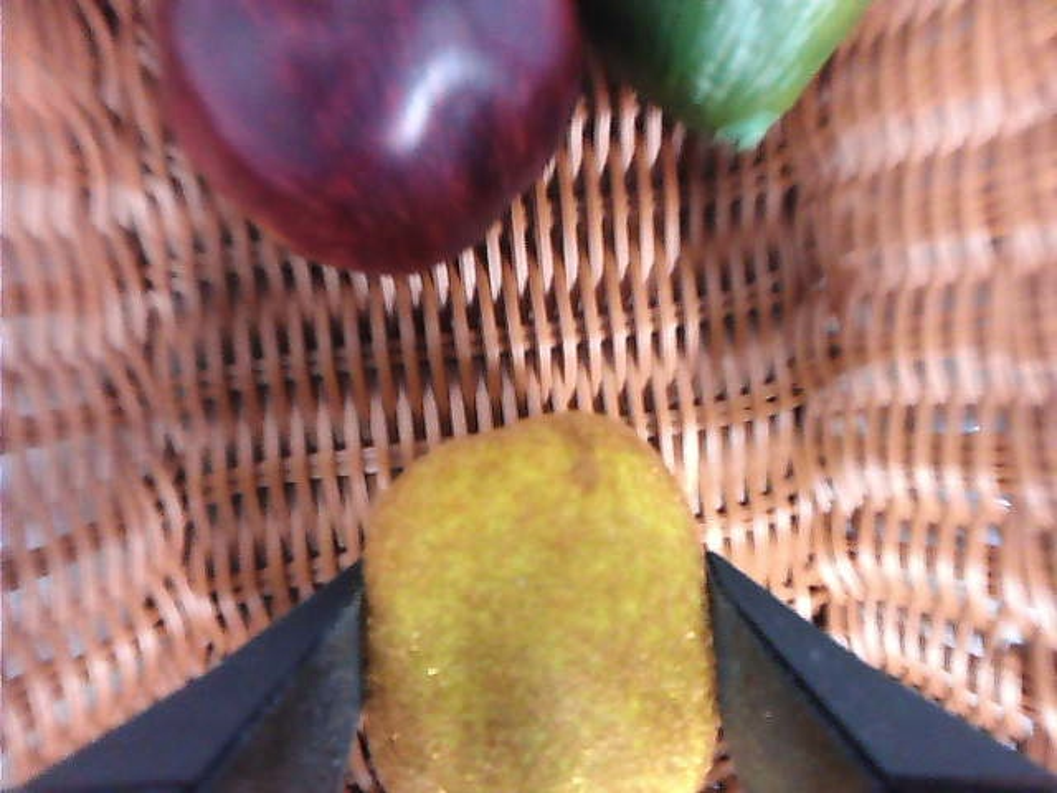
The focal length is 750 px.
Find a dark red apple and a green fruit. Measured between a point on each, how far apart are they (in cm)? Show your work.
Dark red apple: pixel (375, 128), depth ~ 9.8 cm
Green fruit: pixel (540, 640), depth ~ 10.4 cm
Difference across the image ~ 7.2 cm
Depth difference = 10.4 - 9.8 = 0.6 cm
Distance = sqrt(difference across the image**2 + depth difference**2) = sqrt(7.2**2 + 0.6**2) = 7.2 cm
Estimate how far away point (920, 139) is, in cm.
12.8
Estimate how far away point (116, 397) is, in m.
0.142
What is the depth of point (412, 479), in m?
0.114
